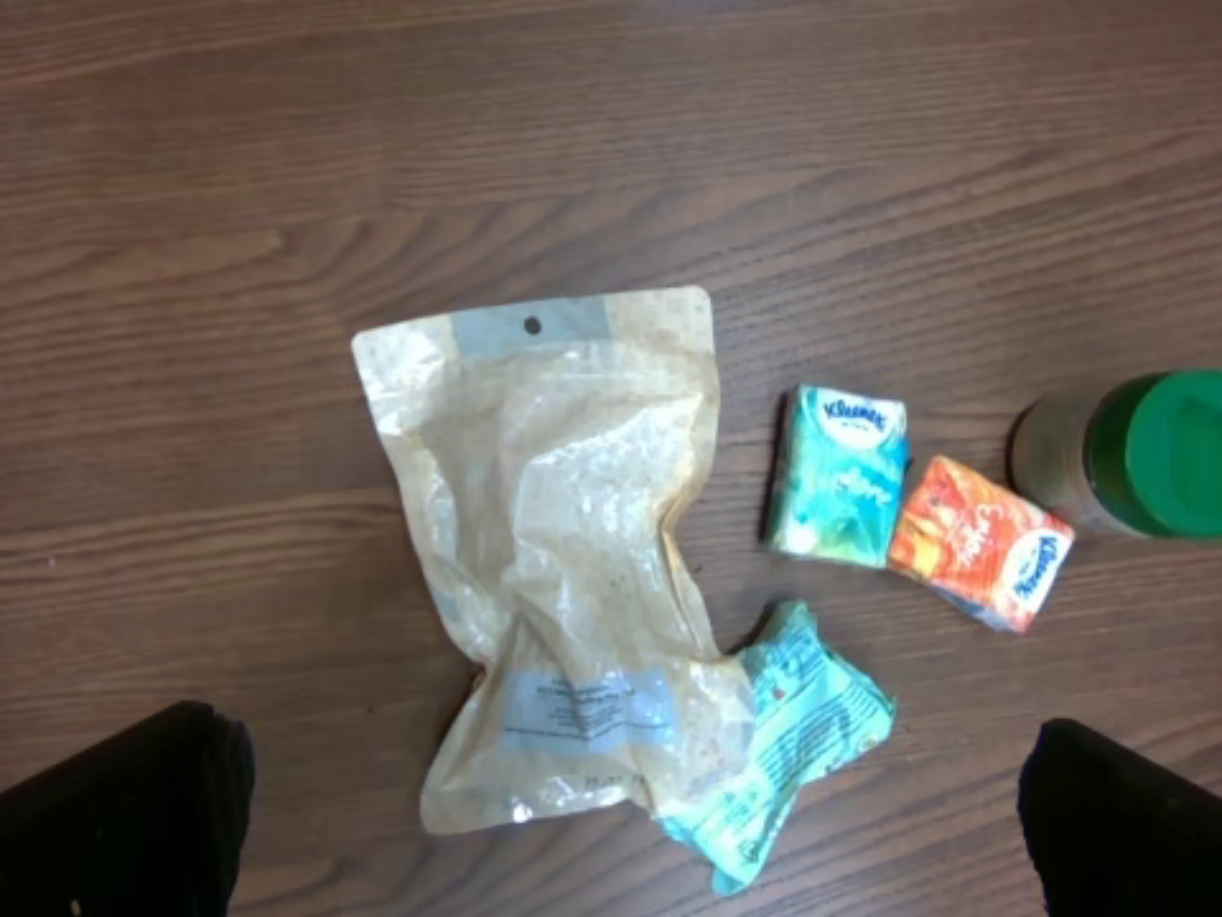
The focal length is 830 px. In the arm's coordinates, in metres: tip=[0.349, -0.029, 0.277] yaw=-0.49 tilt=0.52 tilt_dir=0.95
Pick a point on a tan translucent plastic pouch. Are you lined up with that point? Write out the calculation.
Tan translucent plastic pouch: at (543, 398)
Where the gripper would land: (578, 580)
Gap right in the picture ~ -0.015 m
Gap up in the picture ~ 0.073 m
Picture right, in the arm's axes = (cos(yaw), sin(yaw)) = (cos(-0.49), sin(-0.49)) = (0.882, -0.471)
Picture up, in the arm's axes = (-sin(yaw), cos(yaw)) = (0.471, 0.882)
Move = gap right * picture right + gap up * picture up = -0.015 * (0.882, -0.471) + 0.073 * (0.471, 0.882) = (0.021, 0.071) m
Target = tip + move = (0.349, -0.029) + (0.021, 0.071) = (0.370, 0.042) m
Length of the move = sqrt(0.021**2 + 0.071**2) = 0.074 m
Lined up (within 0.02 m)? 0.074 >= 0.02, so no
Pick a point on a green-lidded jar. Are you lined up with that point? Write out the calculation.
Green-lidded jar: at (1149, 457)
Where the gripper would land: (578, 580)
Gap right in the picture ~ 0.216 m
Gap up in the picture ~ 0.050 m
Picture right, in the arm's axes = (cos(yaw), sin(yaw)) = (cos(-0.49), sin(-0.49)) = (0.882, -0.471)
Picture up, in the arm's axes = (-sin(yaw), cos(yaw)) = (0.471, 0.882)
Move = gap right * picture right + gap up * picture up = 0.216 * (0.882, -0.471) + 0.050 * (0.471, 0.882) = (0.214, -0.058) m
Target = tip + move = (0.349, -0.029) + (0.214, -0.058) = (0.563, -0.087) m
Length of the move = sqrt(0.214**2 + (-0.058)**2) = 0.222 m
Lined up (within 0.02 m)? 0.222 >= 0.02, so no
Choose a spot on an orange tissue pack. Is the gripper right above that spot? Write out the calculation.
Orange tissue pack: at (978, 543)
Where the gripper would land: (578, 580)
Gap right in the picture ~ 0.179 m
Gap up in the picture ~ 0.015 m
Picture right, in the arm's axes = (cos(yaw), sin(yaw)) = (cos(-0.49), sin(-0.49)) = (0.882, -0.471)
Picture up, in the arm's axes = (-sin(yaw), cos(yaw)) = (0.471, 0.882)
Move = gap right * picture right + gap up * picture up = 0.179 * (0.882, -0.471) + 0.015 * (0.471, 0.882) = (0.165, -0.071) m
Target = tip + move = (0.349, -0.029) + (0.165, -0.071) = (0.514, -0.100) m
Length of the move = sqrt(0.165**2 + (-0.071)**2) = 0.180 m
Lined up (within 0.02 m)? 0.180 >= 0.02, so no
